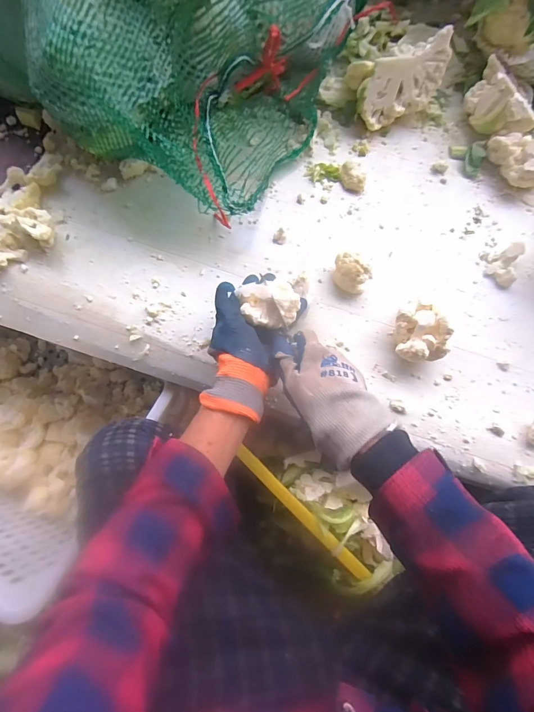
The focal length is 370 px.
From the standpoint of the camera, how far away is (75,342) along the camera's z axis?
1.713 ft

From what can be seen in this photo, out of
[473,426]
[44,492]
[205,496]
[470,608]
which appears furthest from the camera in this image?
[44,492]

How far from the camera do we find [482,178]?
541 mm

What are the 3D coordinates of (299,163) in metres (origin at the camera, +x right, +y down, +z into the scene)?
(0.048, -0.287, 0.549)

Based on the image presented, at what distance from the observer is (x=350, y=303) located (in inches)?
19.70

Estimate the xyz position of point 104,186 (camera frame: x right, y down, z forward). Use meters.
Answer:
(-0.240, -0.250, 0.543)

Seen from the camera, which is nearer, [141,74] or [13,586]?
[141,74]

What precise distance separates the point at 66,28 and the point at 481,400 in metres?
0.624

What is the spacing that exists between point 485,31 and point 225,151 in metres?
0.435

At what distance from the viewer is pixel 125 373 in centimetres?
85.7

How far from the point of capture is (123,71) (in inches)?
15.34

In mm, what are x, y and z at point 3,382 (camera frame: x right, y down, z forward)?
(-606, 60, 844)

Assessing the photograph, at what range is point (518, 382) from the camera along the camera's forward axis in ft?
1.557

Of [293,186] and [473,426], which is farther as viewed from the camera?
[293,186]

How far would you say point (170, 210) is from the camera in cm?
53.7

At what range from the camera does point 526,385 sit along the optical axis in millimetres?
474

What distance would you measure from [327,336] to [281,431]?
19.3 cm

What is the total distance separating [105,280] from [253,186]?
24.8cm

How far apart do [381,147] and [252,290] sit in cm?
34.0

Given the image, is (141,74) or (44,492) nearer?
(141,74)

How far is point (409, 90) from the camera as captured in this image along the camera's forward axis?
1.712 ft

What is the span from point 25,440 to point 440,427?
2.514 feet

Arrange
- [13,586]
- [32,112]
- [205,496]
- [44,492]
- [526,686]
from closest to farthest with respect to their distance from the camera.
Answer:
[526,686] → [205,496] → [13,586] → [32,112] → [44,492]
